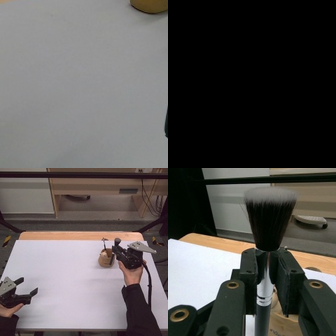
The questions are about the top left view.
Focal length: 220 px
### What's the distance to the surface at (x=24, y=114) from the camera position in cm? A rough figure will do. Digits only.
22

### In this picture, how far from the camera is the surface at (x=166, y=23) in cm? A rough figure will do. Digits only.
40

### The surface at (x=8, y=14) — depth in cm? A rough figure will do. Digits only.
37

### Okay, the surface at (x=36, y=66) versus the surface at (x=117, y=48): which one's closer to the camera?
surface at (x=36, y=66)

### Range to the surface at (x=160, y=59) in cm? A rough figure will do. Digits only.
31

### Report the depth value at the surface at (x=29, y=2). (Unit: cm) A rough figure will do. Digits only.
42

